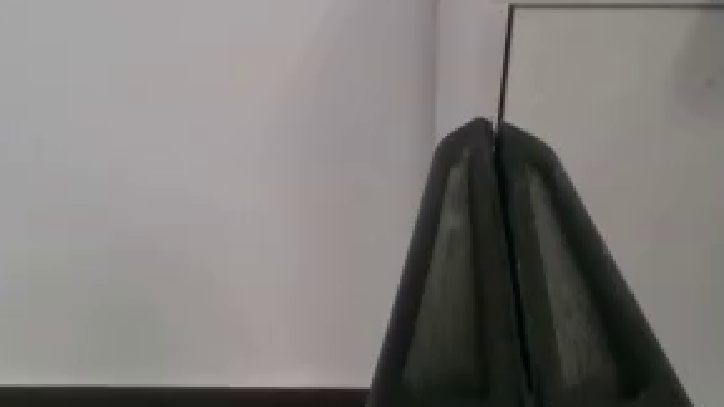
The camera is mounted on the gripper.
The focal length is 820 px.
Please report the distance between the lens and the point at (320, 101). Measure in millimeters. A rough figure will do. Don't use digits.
Three hundred ninety-nine millimetres.
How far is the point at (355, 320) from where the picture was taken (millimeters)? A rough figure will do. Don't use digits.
Five hundred twenty-nine millimetres.
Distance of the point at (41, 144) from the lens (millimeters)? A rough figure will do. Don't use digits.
Four hundred thirty millimetres.
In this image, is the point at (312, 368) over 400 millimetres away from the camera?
Yes.
